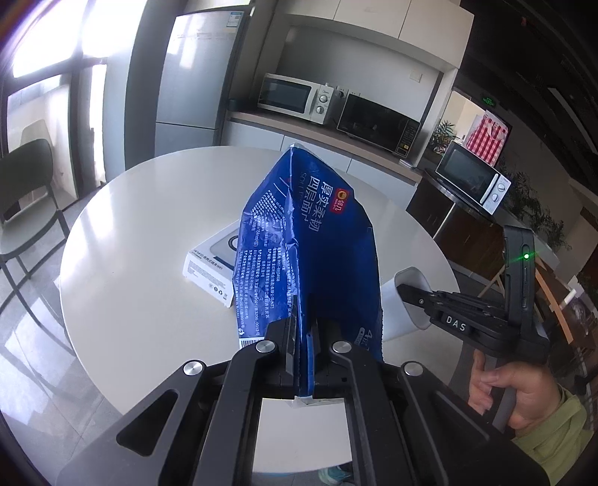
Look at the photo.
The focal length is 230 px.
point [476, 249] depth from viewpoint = 65.6 inches
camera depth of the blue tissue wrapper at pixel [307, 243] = 4.6 inches
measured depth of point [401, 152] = 45.4 inches
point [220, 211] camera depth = 14.6 inches
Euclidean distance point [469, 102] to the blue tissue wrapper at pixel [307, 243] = 84.7 inches
